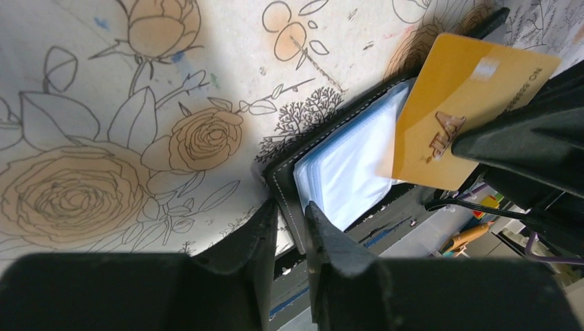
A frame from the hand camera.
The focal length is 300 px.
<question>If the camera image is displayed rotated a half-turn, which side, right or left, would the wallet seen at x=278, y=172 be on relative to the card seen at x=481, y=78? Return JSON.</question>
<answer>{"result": "right"}</answer>
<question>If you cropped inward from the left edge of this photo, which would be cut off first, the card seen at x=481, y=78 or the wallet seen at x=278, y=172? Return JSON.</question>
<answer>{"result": "the wallet"}</answer>
